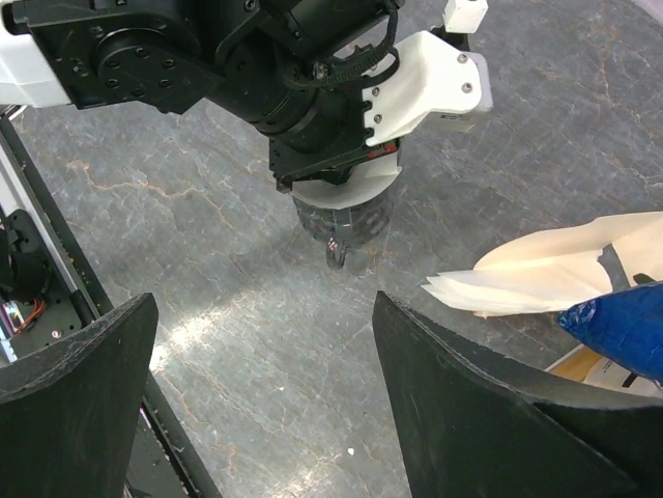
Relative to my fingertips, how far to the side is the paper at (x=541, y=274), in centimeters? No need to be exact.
Right 25 cm.
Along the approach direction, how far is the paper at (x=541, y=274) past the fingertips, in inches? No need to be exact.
6 in.
